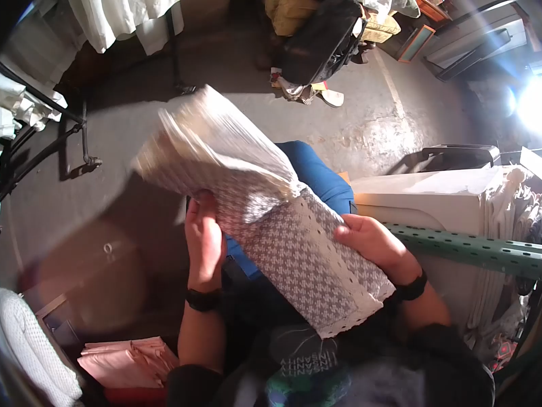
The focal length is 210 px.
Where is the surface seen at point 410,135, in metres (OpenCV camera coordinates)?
(1.356, -0.666, 1.618)

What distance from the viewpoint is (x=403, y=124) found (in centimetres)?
158.3

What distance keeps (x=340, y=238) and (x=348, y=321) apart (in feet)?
0.436

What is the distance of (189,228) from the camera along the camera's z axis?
30.8 centimetres

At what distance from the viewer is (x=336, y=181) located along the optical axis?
0.477 metres

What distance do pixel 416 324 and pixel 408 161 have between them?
1.759 metres

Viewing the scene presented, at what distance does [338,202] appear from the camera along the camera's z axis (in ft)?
1.487

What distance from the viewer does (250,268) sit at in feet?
1.323

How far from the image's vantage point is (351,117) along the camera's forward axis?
1.369 meters

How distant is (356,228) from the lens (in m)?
0.307

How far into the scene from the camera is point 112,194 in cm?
103.3

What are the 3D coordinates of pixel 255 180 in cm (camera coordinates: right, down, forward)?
(-2.1, -3.2, 29.0)

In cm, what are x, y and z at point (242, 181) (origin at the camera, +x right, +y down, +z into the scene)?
(-4.0, -3.0, 28.3)

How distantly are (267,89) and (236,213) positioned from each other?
3.718 feet

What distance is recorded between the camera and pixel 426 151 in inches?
60.70

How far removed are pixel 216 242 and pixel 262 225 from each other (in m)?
0.088
